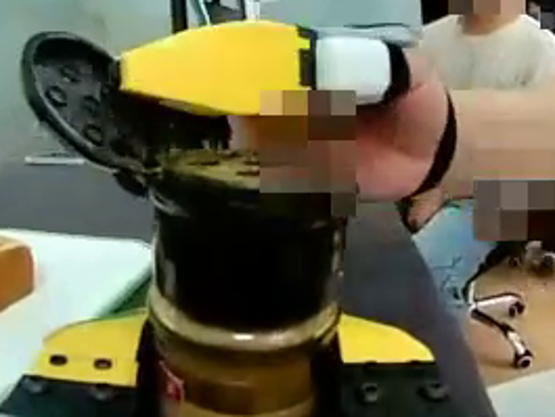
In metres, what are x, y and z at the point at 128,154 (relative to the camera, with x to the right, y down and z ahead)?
(-0.038, -0.014, 0.109)

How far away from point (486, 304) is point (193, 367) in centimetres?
154.5

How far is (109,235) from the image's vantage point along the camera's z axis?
36.6cm

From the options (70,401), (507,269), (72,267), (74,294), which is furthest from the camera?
(507,269)

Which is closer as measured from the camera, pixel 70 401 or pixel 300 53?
pixel 70 401

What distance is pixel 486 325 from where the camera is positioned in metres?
1.40

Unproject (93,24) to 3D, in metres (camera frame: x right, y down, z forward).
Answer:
(-0.551, -0.544, 1.157)

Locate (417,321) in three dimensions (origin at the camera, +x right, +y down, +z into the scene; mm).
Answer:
(72, 59, 214)

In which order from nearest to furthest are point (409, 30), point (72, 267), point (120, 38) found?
1. point (409, 30)
2. point (72, 267)
3. point (120, 38)

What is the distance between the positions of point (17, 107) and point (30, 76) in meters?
0.95

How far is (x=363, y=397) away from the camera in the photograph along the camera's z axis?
8.0 centimetres

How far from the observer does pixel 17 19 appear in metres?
0.81

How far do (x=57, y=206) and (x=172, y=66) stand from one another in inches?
16.63

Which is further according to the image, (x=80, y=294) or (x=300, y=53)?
(x=80, y=294)

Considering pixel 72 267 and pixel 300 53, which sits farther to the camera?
pixel 72 267

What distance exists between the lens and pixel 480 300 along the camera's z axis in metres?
1.41

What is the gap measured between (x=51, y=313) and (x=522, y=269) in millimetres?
1944

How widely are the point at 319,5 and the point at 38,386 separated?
0.18 metres

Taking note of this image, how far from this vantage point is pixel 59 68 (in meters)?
0.09

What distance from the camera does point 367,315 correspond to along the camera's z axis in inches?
8.87

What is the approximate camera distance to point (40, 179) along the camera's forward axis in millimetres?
615

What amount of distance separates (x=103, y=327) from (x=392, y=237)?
0.865 ft

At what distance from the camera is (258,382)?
8.1cm
